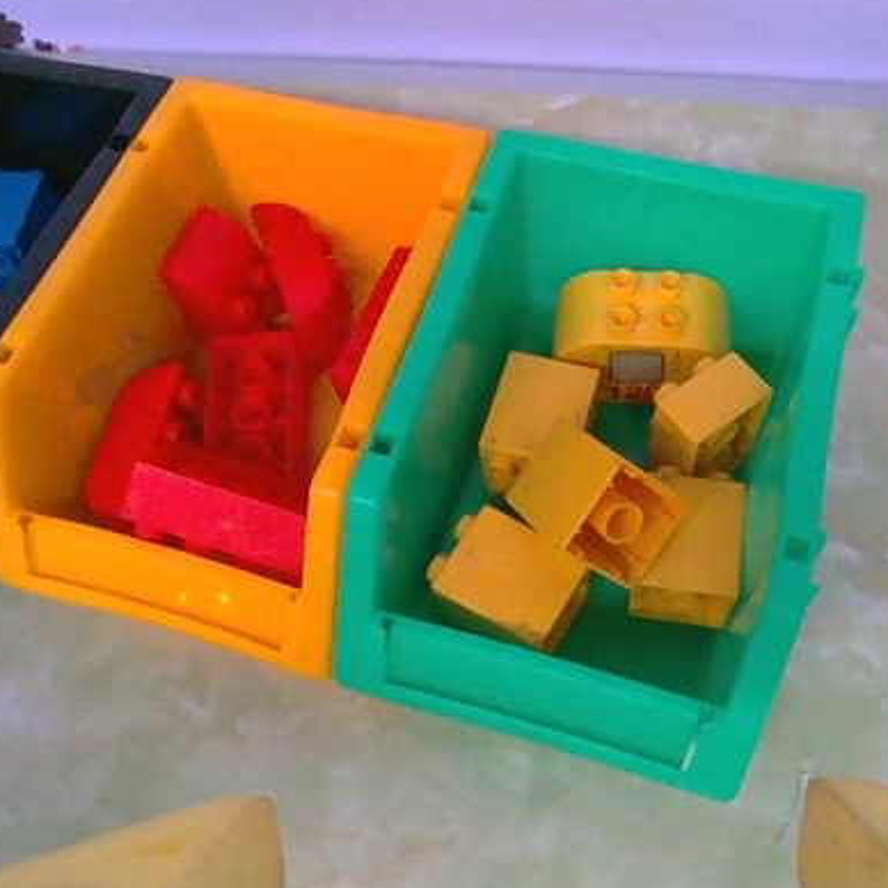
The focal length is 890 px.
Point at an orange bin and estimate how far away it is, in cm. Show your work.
Location: (385, 181)
Opposite edges: (124, 613), (278, 98)
Apparent span = √((278 - 124)² + (613 - 98)²) = 538 px
Actual span ≈ 18.1 cm
Distance from the camera = focal length × actual span / apparent span = 890 × 18.1 / 538 = 29.9 cm
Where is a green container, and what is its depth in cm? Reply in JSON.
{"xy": [664, 701], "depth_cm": 24.2}
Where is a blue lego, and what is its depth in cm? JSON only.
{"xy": [3, 209], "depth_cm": 35.5}
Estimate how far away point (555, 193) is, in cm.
29.7
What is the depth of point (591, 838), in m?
0.269
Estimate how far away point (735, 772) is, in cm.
24.1
